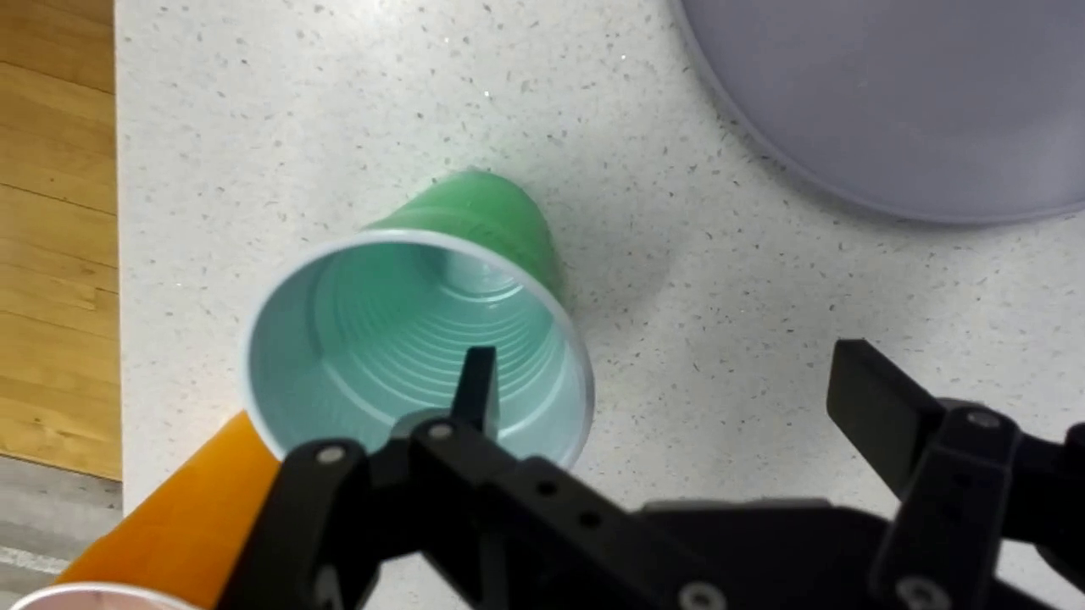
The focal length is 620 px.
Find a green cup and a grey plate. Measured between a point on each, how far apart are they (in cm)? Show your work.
Green cup: at (435, 285), depth ≈ 26.7 cm
Grey plate: at (909, 98), depth ≈ 23.3 cm
Difference in the image plane ≈ 19.8 cm
Depth difference = 26.7 - 23.3 = 3.4 cm
Straight-line distance = √(difference in the image plane² + depth difference²) = √(19.8² + 3.4²) = 20.1 cm
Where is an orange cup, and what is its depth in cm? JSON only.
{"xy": [156, 566], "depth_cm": 21.0}
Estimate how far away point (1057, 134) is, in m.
0.235
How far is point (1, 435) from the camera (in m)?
1.453
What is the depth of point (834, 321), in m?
0.281
